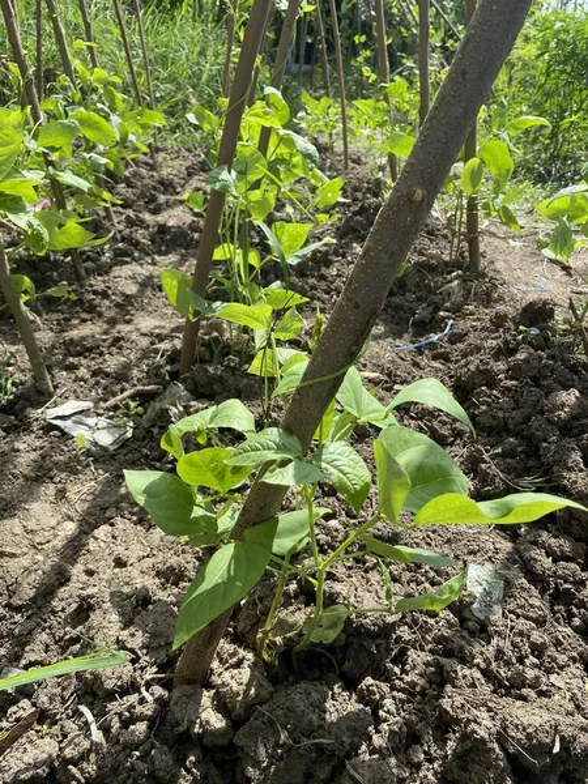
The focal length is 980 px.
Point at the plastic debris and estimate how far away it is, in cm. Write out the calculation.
Position in the image: (89, 425)
Edges: (47, 409), (128, 438)
Span in pixels = √((128 − 47)² + (438 − 409)²) = 86 px
Physical span ≈ 10.5 cm
Distance = focal length × physical span ÷ span in pixels = 980 × 10.5 ÷ 86 = 119.7 cm
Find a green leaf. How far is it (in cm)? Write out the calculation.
Position in the image: (220, 587)
Edges: (174, 648), (258, 545)
Span in pixels = √((258 − 174)² + (648 − 545)²) = 133 px
Physical span ≈ 10.2 cm
Distance = focal length × physical span ÷ span in pixels = 980 × 10.2 ÷ 133 = 75.2 cm
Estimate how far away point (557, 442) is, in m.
1.138
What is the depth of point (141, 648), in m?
0.920
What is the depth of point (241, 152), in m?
1.164
